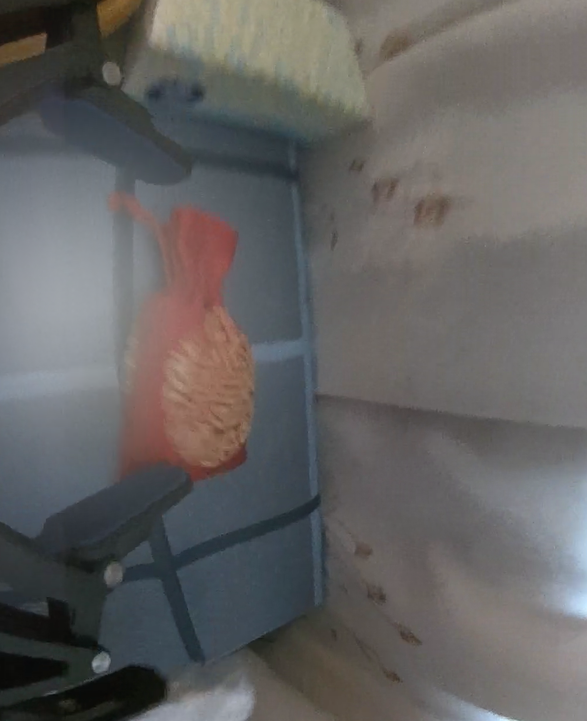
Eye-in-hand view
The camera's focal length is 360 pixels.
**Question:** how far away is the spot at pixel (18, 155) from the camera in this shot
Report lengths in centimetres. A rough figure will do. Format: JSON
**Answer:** {"result_cm": 10}

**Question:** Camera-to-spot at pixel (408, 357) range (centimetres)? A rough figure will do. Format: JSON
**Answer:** {"result_cm": 17}

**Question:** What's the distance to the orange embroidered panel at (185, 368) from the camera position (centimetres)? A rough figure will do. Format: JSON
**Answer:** {"result_cm": 12}

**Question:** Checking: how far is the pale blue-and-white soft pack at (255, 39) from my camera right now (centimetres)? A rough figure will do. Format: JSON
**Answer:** {"result_cm": 12}

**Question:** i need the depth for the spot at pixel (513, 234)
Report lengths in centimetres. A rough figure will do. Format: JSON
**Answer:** {"result_cm": 11}

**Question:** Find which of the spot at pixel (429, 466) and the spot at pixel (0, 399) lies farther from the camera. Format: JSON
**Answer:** {"result": "spot at pixel (429, 466)"}

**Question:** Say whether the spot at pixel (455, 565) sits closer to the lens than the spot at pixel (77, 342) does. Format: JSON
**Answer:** {"result": false}

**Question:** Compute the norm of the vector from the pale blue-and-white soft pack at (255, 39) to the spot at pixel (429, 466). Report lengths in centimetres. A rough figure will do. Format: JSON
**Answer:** {"result_cm": 23}

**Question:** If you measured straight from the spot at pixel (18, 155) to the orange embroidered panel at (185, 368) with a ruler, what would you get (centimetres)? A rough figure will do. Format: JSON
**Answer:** {"result_cm": 12}

